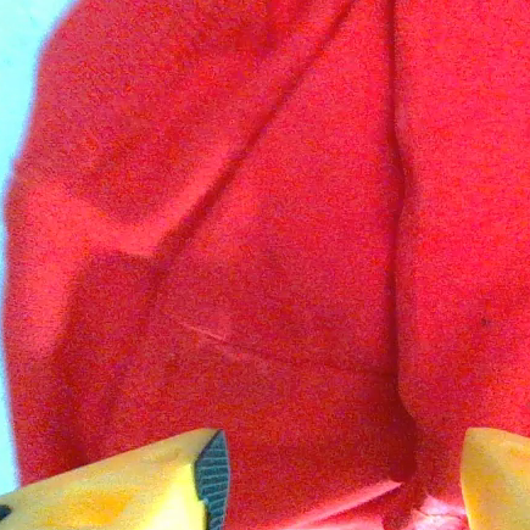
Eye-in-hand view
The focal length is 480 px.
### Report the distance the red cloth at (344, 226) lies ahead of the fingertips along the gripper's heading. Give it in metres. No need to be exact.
0.05 m

